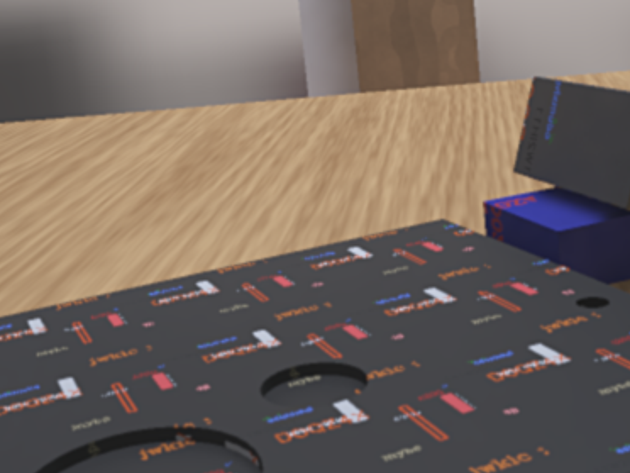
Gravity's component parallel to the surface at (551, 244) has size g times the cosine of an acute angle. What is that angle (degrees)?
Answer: 0
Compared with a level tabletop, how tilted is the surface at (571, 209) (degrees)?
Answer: 0
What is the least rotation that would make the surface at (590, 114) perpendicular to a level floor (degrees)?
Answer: 18
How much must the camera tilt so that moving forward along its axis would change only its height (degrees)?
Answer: 74
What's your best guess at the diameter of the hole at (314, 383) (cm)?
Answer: 2.7
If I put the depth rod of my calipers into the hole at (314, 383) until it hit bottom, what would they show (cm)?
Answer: 0.4
